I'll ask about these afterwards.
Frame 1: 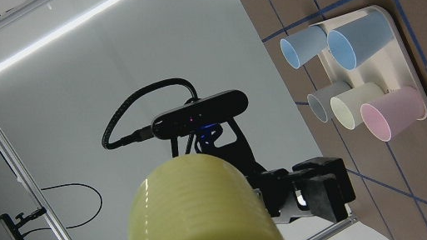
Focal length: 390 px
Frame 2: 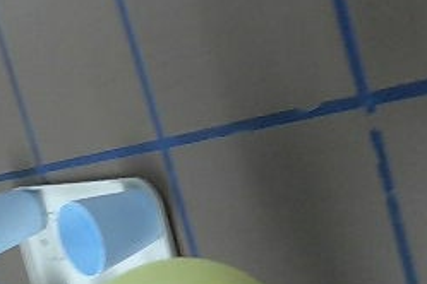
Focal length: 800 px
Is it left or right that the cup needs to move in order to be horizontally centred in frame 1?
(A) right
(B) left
B
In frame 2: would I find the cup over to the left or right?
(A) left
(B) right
A
